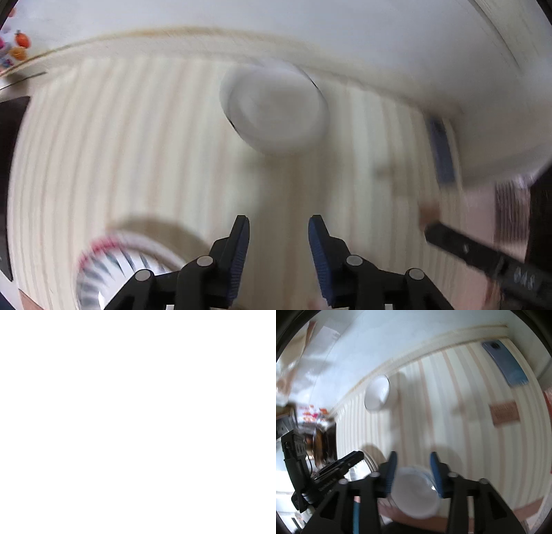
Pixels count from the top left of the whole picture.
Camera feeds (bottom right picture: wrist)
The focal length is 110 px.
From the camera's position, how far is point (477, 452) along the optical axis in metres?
0.190

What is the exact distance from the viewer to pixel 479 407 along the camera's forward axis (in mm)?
194

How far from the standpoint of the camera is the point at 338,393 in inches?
15.88

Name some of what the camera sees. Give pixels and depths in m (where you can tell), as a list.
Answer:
- brown card [503,413]: 0.163 m
- cream striped cloth [448,396]: 0.232 m
- blue phone [505,365]

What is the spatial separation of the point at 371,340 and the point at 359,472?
0.460 m

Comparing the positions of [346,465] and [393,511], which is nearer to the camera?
[346,465]

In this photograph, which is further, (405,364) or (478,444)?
(405,364)

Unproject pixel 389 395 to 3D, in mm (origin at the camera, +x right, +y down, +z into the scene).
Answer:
(-58, -78, 254)

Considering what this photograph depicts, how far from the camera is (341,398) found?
0.454m

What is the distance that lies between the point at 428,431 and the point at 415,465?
93 millimetres

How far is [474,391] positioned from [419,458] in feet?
0.680

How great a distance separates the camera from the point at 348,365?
0.860ft

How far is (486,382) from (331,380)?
0.503 m

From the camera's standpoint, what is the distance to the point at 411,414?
0.281 m

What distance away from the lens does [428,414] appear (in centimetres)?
25.5

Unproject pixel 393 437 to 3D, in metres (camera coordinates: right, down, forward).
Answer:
(-0.055, 0.030, 0.305)

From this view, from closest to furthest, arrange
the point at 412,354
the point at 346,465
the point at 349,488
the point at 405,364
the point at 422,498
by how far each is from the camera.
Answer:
the point at 349,488 < the point at 346,465 < the point at 422,498 < the point at 412,354 < the point at 405,364

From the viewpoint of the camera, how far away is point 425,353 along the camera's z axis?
0.862ft
